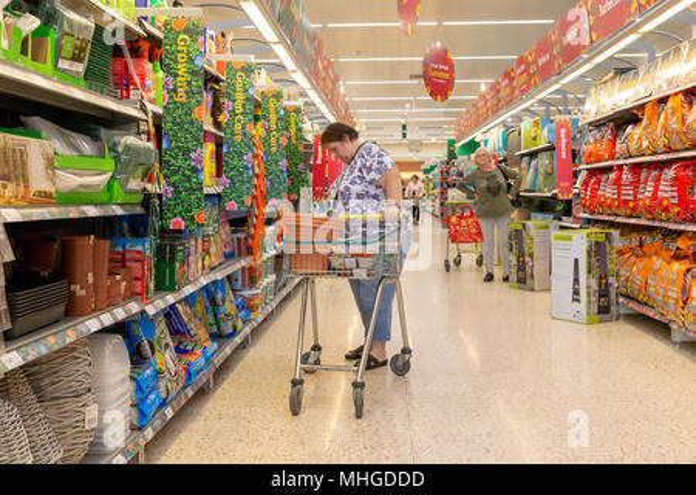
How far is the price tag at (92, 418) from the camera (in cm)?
194.7
